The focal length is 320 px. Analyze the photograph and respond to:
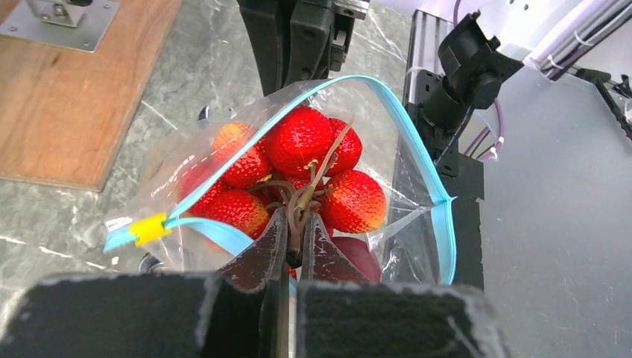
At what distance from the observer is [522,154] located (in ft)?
1.653

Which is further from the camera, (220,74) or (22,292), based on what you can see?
(220,74)

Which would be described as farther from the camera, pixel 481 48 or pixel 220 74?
pixel 220 74

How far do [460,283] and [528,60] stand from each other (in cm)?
54.2

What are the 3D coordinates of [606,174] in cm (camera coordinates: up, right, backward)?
(1.2, 49.0, -53.5)

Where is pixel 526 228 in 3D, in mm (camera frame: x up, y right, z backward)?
(-64, 285, -430)

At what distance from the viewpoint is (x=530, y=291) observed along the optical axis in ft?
1.255

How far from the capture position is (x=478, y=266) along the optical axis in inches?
14.94

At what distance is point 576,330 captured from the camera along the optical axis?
37.3cm

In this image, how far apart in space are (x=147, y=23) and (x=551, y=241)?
0.617m

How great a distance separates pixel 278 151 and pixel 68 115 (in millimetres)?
303

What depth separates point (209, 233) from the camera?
0.145 meters

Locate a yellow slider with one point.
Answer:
[149,227]

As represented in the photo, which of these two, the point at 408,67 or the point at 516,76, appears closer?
the point at 408,67

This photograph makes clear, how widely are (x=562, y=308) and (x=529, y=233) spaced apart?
9.5cm

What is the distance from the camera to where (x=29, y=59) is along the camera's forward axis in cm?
35.5

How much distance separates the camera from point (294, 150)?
0.154m

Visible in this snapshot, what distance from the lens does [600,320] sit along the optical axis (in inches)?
15.29
